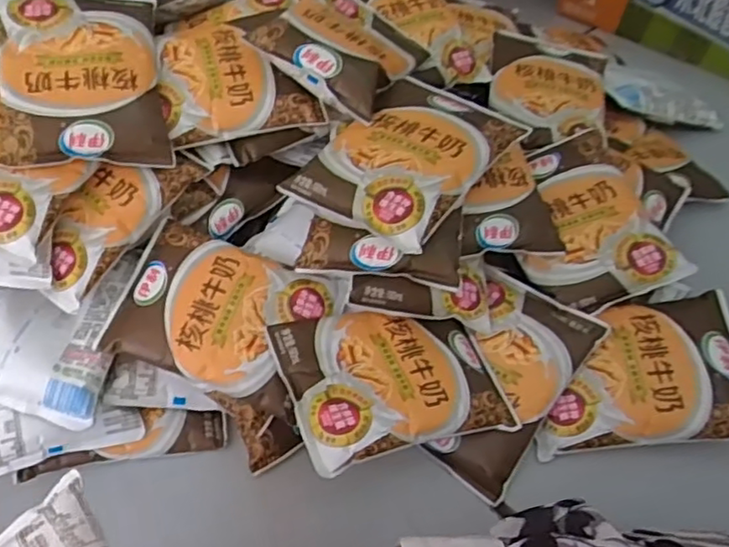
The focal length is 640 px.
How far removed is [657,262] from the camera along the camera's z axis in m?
0.426

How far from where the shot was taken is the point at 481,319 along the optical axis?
42.1 cm

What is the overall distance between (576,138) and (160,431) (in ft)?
1.172

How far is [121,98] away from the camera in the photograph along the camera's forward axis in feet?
1.253

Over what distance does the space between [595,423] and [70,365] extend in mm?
315

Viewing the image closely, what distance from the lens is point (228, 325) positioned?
383mm

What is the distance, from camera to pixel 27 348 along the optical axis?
1.203ft

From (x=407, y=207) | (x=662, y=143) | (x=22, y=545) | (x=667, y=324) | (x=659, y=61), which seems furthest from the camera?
(x=659, y=61)

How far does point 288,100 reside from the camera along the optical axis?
0.428 m

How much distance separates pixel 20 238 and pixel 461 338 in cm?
26.7

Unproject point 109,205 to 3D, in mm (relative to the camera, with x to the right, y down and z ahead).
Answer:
(-158, -42, 387)

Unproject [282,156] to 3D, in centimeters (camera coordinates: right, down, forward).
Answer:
(-6.3, -8.9, 48.8)

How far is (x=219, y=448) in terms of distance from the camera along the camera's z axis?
16.02 inches

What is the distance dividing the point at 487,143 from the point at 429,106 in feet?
0.173

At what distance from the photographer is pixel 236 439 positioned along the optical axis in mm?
409

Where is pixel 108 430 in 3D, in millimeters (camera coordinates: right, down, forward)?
(-159, 98, 389)

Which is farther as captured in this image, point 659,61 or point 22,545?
point 659,61

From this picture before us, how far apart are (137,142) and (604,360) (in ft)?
1.042

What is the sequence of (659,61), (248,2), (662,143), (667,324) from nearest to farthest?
(667,324), (248,2), (662,143), (659,61)

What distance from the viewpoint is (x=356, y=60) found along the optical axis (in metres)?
0.420

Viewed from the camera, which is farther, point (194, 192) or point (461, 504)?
point (194, 192)

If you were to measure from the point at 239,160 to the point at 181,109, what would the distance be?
0.052m

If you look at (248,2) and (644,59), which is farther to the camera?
(644,59)
